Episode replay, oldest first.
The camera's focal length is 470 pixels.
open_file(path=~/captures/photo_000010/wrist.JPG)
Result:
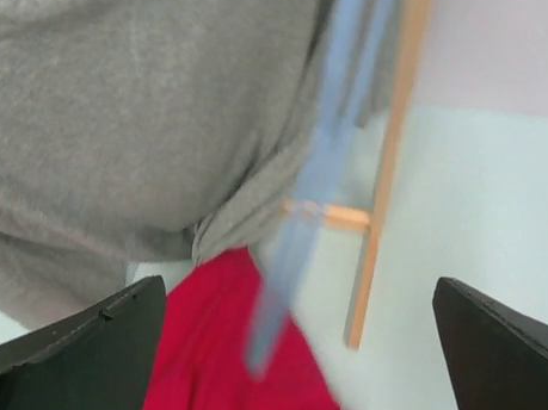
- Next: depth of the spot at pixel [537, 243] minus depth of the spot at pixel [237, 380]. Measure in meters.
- 0.071 m.
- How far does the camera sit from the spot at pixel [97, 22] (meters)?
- 0.278 m.
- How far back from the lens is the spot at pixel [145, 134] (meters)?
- 0.364 m.
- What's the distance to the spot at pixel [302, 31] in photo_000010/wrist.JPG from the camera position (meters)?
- 0.355 m.
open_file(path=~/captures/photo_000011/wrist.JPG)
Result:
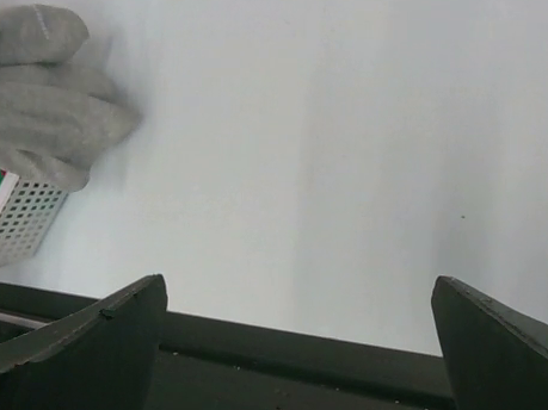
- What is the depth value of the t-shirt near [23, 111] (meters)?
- 0.490 m.
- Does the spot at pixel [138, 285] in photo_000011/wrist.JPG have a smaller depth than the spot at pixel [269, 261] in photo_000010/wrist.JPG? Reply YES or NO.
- YES.
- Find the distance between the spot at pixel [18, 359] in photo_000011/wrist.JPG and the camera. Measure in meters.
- 0.084 m.
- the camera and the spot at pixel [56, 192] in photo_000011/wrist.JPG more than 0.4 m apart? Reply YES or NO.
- YES.
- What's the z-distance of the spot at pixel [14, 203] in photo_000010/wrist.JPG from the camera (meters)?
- 0.326 m.
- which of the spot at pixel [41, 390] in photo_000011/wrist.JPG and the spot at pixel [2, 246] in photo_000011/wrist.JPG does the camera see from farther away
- The spot at pixel [2, 246] in photo_000011/wrist.JPG.
